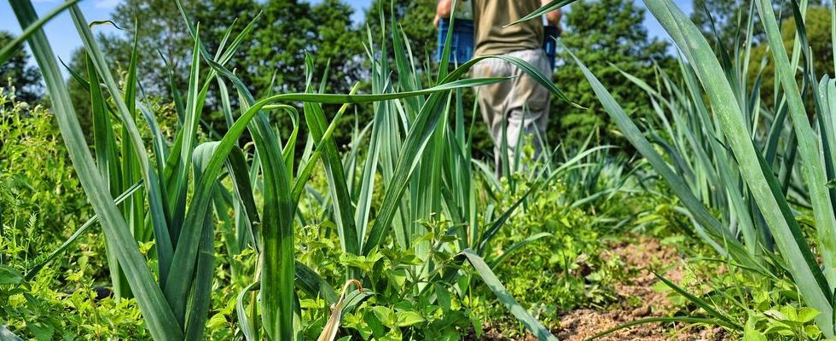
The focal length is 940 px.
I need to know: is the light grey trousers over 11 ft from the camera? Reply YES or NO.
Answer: YES.
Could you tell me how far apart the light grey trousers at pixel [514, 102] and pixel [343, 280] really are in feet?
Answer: Around 8.2 ft.
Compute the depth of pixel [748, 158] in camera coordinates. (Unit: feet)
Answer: Around 7.7 ft.
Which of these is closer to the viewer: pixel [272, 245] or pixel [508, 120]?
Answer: Pixel [272, 245].
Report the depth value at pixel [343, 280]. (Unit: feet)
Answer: Around 8.3 ft.
